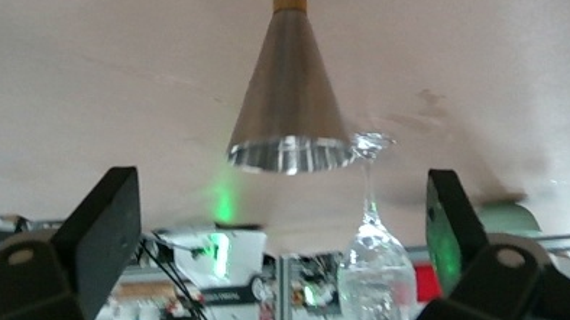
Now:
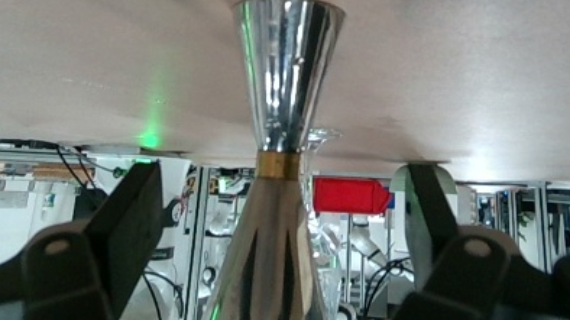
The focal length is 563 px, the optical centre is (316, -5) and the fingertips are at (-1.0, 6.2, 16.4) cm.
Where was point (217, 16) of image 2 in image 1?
out of view
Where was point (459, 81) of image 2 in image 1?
[476, 2]
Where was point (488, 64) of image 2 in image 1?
out of view
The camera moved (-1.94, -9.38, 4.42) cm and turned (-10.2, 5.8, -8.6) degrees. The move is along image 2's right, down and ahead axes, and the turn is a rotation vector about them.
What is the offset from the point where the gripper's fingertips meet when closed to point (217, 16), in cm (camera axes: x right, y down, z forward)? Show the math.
Same point in image 1: out of view, so can't triangulate
Depth by eye: about 20.8 cm
Right of the camera = (x - centre x) * depth / focal length = (217 - 316) * 20.8 / 563 = -3.7 cm
Down from the camera = (y - centre y) * depth / focal length = (16 - (-5)) * 20.8 / 563 = 0.8 cm
Offset = (right, down, depth) - fingertips = (-3.7, 0.8, 20.8) - (-1.0, 6.2, 16.4) = (-2.7, -5.4, 4.4) cm
Between the fingers? no
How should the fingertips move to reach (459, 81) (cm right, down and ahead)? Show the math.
Same point in image 1: (476, 2)
Lens distortion: small
With the camera's turn undone = (476, 2) rotated by (10.2, -5.8, 8.6) degrees = (422, -78)
Shift in y = -78 - 81 = -159 px
Pixels from centre = -78 - (-5) = -73 px
Depth = (focal length * move down - pixels from centre * move ahead) / shift = (563 * (-9.38) - (-73) * 4.42) / (-159) = (-5280.94 - (-322.66)) / (-159) = -4958.28 / (-159) = 31.2 cm
Right of the camera = (x - centre x) * depth / focal length = (459 - 316) * 31.2 / 563 = 7.9 cm
Down from the camera = (y - centre y) * depth / focal length = (81 - (-5)) * 31.2 / 563 = 4.8 cm
Offset = (right, down, depth) - fingertips = (7.9, 4.8, 31.2) - (-1.0, 6.2, 16.4) = (8.9, -1.4, 14.8) cm
Between the fingers? no
